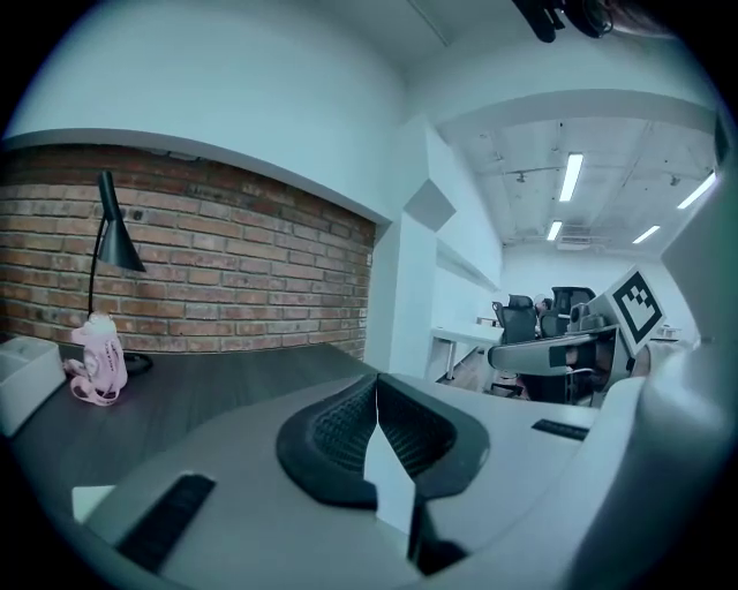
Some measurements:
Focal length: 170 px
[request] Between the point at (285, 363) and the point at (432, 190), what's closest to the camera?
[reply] point at (285, 363)
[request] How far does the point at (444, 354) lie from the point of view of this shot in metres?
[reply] 1.901
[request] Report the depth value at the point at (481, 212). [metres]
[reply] 2.437
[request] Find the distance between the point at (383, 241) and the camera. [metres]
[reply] 0.949
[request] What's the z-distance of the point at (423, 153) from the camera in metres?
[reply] 0.766
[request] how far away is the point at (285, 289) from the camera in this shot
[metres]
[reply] 0.675
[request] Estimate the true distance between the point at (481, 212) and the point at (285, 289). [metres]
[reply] 3.079
